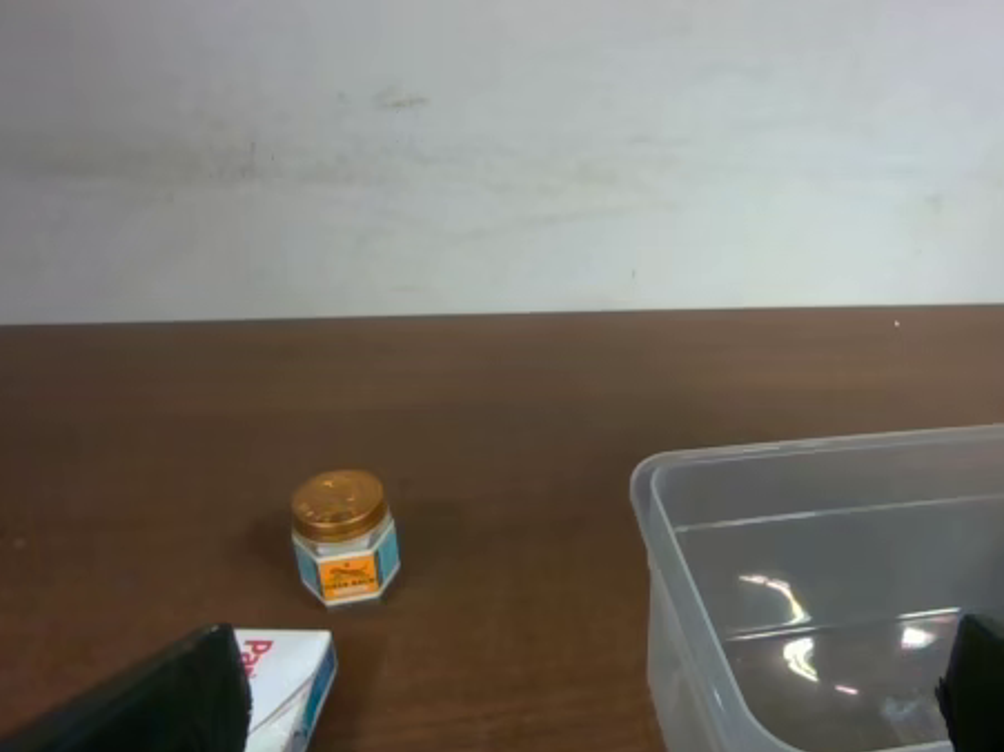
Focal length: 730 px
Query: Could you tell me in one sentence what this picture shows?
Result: A small balm jar with a gold lid, a partly visible white and blue box and a clear plastic container sit on a dark brown wooden surface in front of a pale wall, with dark gripper fingers at the lower edges.
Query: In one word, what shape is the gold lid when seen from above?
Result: Round
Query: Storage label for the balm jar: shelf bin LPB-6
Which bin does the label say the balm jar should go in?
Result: Bin LPB-6
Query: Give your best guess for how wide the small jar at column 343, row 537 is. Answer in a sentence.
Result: The small jar at column 343, row 537 is roughly 4.1 cm across.
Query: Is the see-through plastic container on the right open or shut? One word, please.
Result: Open
